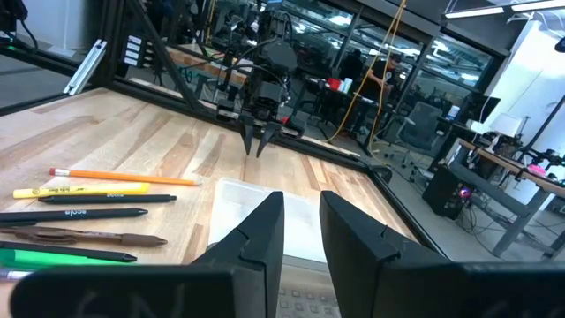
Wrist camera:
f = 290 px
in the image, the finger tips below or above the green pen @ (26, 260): above
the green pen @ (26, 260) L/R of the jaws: left
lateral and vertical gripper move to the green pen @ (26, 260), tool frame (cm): 22 left, 11 down
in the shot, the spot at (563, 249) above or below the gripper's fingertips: below
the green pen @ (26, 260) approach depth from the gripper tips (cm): 9
